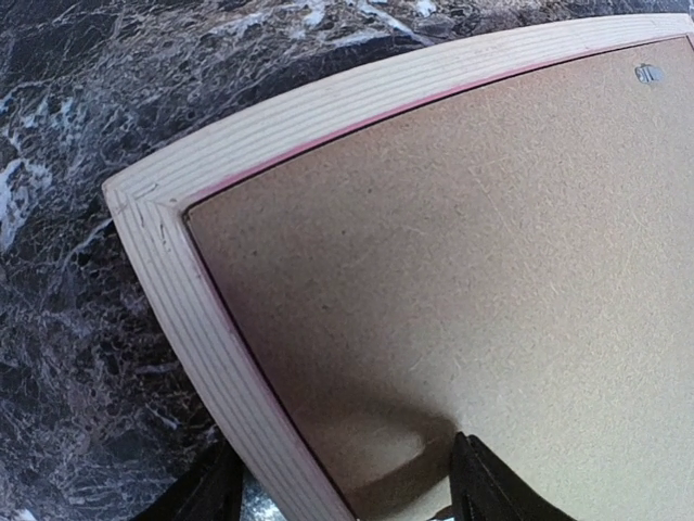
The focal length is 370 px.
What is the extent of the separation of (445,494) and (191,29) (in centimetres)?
16.4

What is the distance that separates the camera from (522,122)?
105 mm

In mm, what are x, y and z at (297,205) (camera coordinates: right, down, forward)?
(-10, -14, 94)

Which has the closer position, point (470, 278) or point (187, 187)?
point (187, 187)

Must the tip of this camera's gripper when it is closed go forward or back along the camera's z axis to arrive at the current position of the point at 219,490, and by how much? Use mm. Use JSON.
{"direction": "back", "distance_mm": 17}

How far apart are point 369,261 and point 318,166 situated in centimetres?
2.8

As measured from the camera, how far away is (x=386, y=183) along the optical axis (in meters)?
0.097

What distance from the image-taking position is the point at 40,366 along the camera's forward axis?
8.5cm

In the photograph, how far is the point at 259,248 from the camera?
0.301 feet

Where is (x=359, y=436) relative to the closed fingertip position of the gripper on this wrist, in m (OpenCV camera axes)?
(0.003, -0.007, 0.001)

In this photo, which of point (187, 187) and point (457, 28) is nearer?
point (187, 187)

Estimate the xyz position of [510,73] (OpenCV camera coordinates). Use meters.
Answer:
(0.058, -0.063, 0.104)

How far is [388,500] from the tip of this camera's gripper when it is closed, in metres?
0.020

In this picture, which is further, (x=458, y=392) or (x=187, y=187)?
(x=458, y=392)

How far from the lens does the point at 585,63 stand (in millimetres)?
113

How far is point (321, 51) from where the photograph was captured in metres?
0.103

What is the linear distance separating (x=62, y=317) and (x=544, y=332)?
0.146 meters

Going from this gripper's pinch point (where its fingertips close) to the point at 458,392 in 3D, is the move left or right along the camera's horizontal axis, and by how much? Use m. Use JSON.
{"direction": "right", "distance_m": 0.032}

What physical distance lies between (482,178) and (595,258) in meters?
0.053

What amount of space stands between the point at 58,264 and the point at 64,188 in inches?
0.88

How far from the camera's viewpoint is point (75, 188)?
0.089 meters

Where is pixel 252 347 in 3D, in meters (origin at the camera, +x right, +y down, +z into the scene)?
(-0.021, 0.022, 0.090)

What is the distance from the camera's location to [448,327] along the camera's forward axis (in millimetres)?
98

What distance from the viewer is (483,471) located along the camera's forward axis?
7.0cm

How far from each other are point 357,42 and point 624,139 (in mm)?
112
